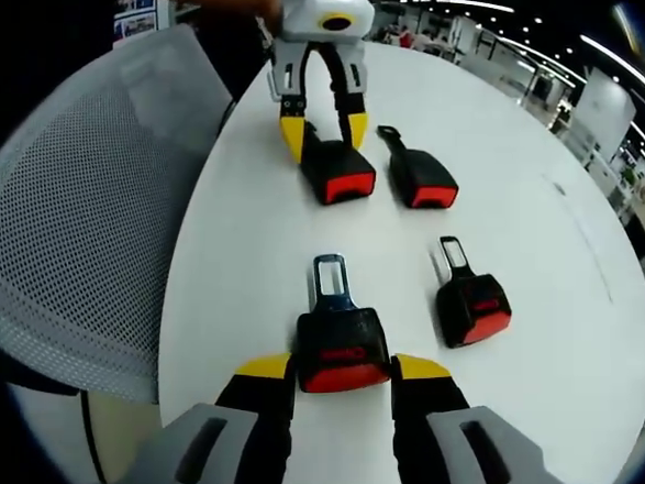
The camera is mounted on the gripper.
| depth at the point at (336, 316) | 12.8 centimeters |
| depth at the point at (176, 384) | 11.5 centimeters |
| depth at the point at (180, 345) | 13.1 centimeters |
